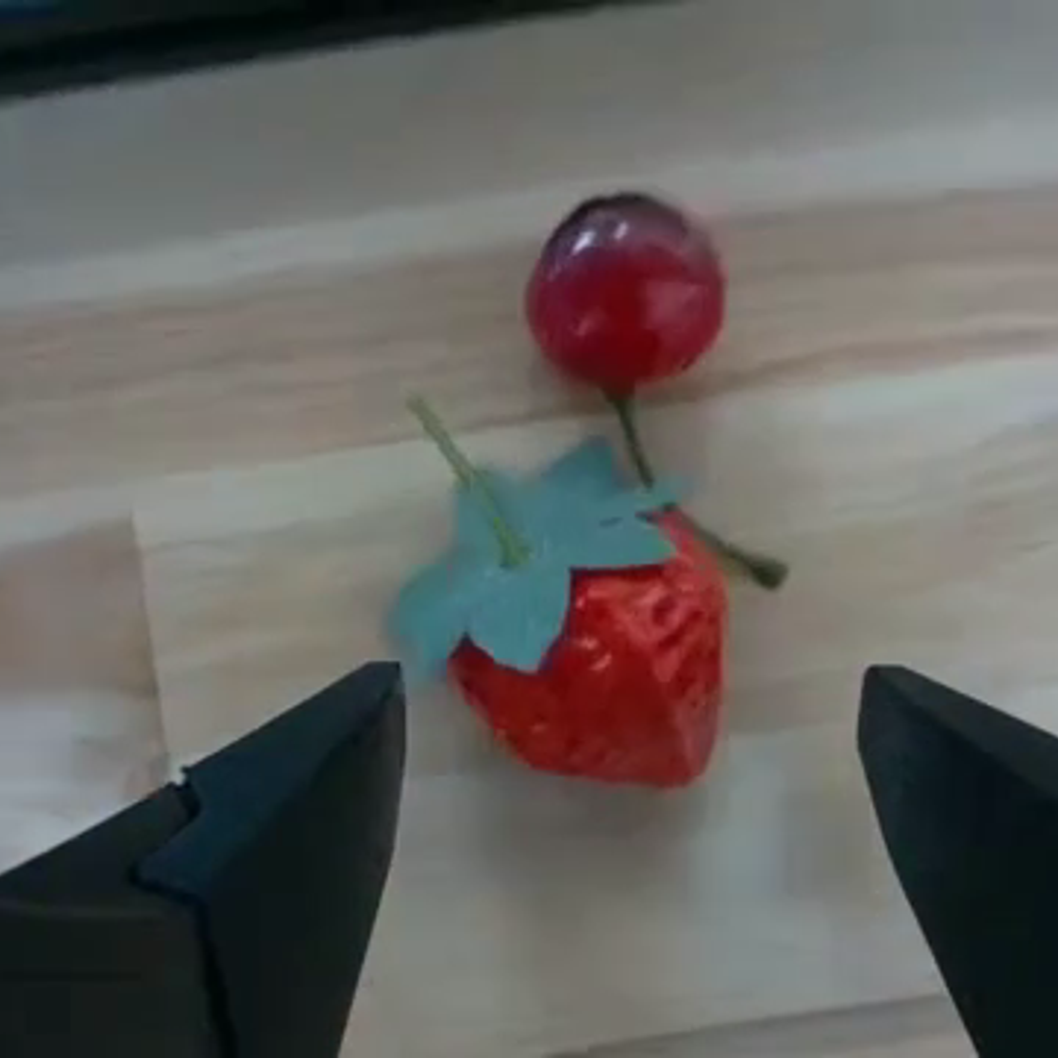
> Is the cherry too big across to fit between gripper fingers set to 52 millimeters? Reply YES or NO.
NO
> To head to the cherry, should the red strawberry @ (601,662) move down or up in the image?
up
